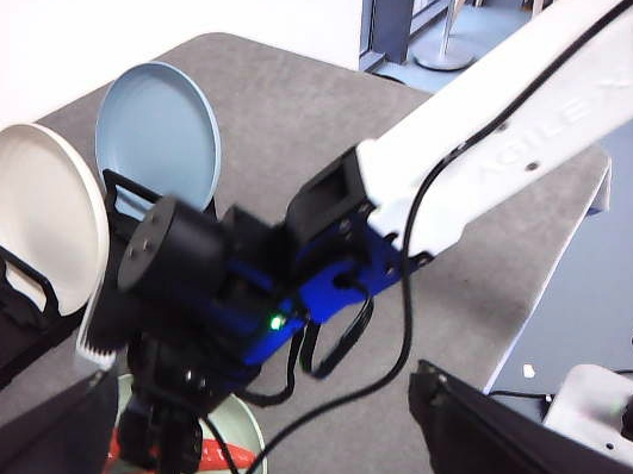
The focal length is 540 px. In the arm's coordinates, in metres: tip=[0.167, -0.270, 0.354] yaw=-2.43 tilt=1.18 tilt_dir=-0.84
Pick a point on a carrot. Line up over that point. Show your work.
Carrot: at (215, 456)
Spot straight below the gripper: below the image
Offset right in the image ≈ -0.056 m
Offset up in the image ≈ 0.151 m
Image right, in the arm's axes = (cos(yaw), sin(yaw)) = (cos(-2.43), sin(-2.43)) = (-0.757, -0.653)
Image up, in the arm's axes = (-sin(yaw), cos(yaw)) = (0.653, -0.757)
Move = offset right · image right + offset up · image up = -0.056 · (-0.757, -0.653) + 0.151 · (0.653, -0.757) = (0.141, -0.078) m
Goal = tip + move = (0.167, -0.270) + (0.141, -0.078) = (0.308, -0.348) m
Length of the move = √(0.141² + (-0.078)²) = 0.161 m
Lined up already (within 0.02 m)? 0.161 ≥ 0.02, so no
